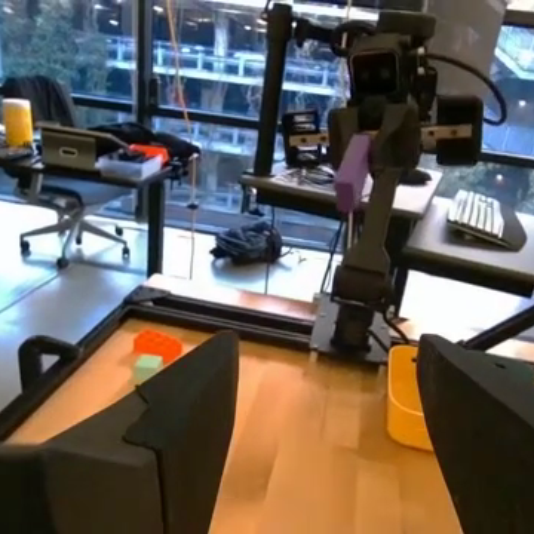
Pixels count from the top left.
> Are my fingertips within 56 cm of the purple block?
yes
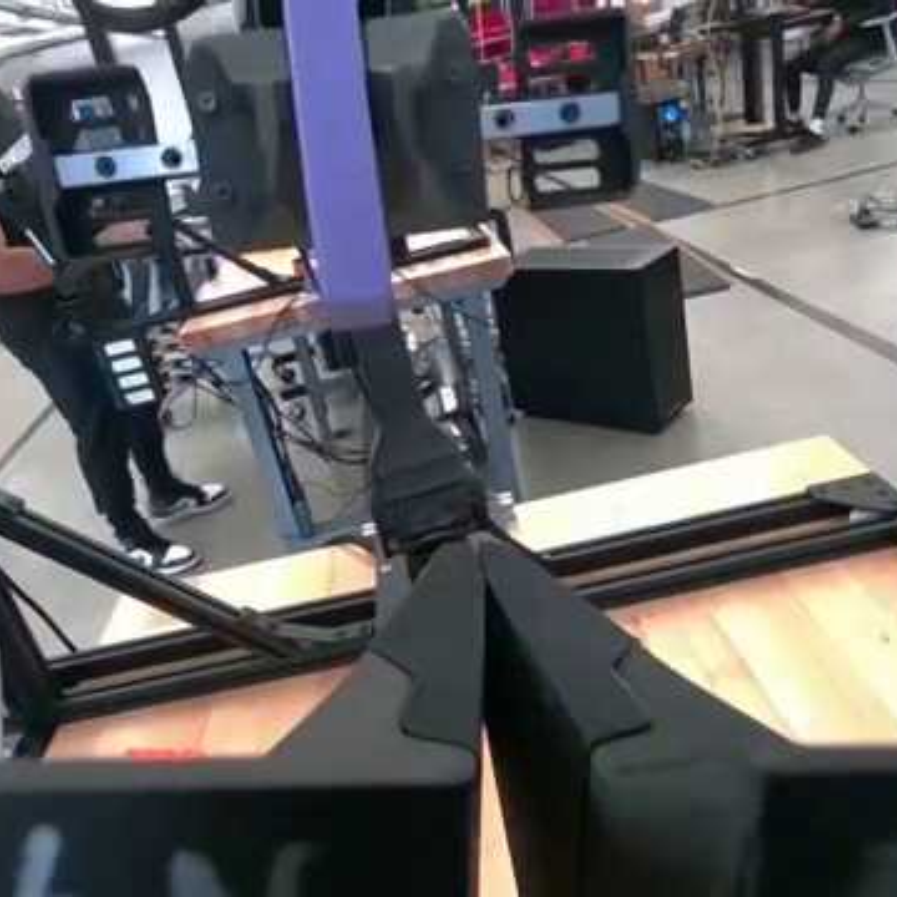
> Are my fingertips within 20 cm of the purple bar?
yes
